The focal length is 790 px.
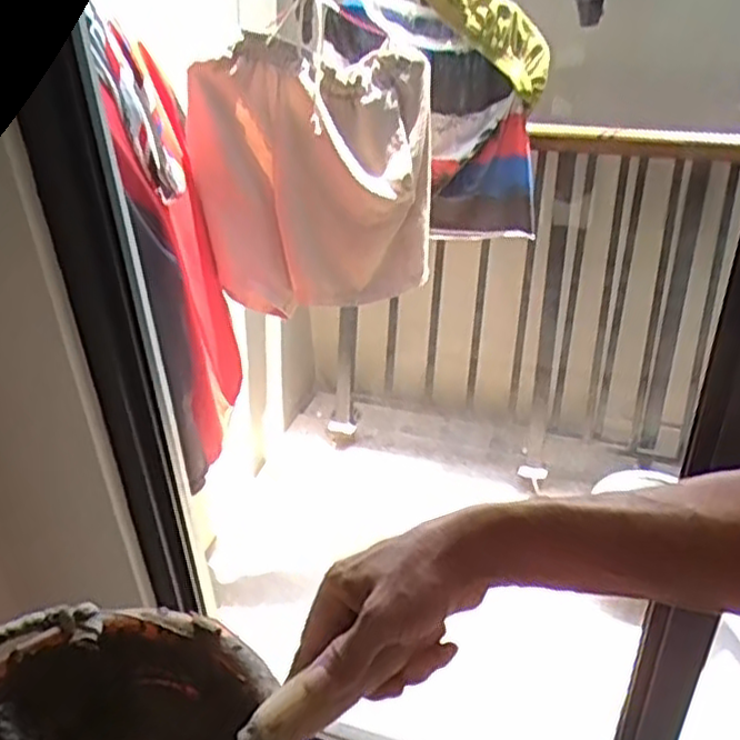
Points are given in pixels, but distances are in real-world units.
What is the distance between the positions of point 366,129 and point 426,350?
73.2cm

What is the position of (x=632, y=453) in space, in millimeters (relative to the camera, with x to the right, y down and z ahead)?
(632, 202, 1896)

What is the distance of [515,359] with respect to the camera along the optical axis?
5.808 ft

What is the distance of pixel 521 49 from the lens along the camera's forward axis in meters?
1.127

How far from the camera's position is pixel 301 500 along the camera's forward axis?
84.47 inches

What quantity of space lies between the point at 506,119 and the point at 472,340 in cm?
62.7

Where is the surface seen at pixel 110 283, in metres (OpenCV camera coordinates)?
(-0.281, -0.093, 0.854)

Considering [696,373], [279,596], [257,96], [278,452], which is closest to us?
[257,96]

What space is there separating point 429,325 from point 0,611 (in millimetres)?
1014

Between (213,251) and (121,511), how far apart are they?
19.21 inches

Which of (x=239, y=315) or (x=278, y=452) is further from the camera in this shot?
(x=278, y=452)

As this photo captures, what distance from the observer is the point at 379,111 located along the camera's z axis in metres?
1.163

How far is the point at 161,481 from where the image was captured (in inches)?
40.04

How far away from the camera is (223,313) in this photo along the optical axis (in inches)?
55.21

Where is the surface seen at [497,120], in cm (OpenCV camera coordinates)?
(20.6, -40.3, 127.3)

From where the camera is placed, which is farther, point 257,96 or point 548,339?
point 548,339

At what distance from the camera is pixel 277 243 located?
1321mm

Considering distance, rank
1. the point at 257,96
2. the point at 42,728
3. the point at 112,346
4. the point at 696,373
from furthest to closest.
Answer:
the point at 696,373
the point at 257,96
the point at 112,346
the point at 42,728

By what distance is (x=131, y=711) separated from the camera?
0.552m

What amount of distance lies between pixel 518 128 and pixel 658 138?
43.0 cm

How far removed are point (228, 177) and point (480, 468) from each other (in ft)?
3.739

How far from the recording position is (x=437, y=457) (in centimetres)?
210.3

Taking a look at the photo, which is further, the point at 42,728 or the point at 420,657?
the point at 42,728
